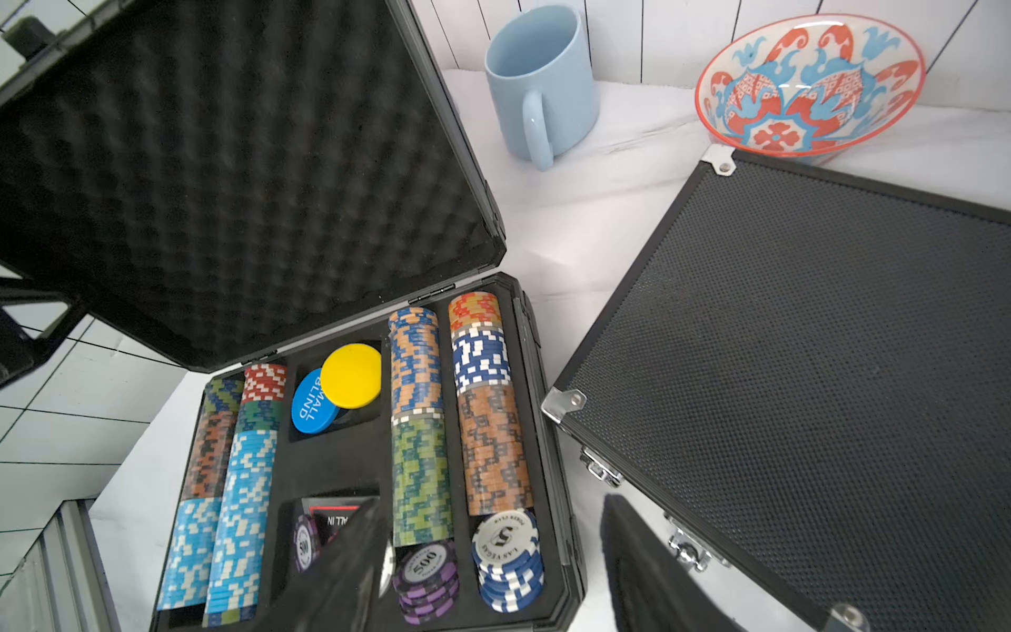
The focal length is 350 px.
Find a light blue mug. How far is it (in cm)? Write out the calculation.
Position in the image: (538, 82)
Edges: (493, 100), (593, 76)
Size in the image = √((593 − 493)² + (100 − 76)²) = 103 px
Actual size ≈ 9.5 cm
Distance from the camera = focal length × actual size ÷ size in the image = 350 × 9.5 ÷ 103 = 32.3 cm
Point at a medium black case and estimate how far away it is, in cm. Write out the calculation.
Position in the image: (793, 356)
Edges: (783, 161), (783, 603)
Size in the image = 603 − 161 = 442 px
Actual size ≈ 21.9 cm
Distance from the camera = focal length × actual size ÷ size in the image = 350 × 21.9 ÷ 442 = 17.3 cm
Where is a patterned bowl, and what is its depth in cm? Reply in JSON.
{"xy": [810, 82], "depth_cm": 26.8}
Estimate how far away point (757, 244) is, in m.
0.21
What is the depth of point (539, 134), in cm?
32.6
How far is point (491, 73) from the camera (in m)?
0.33
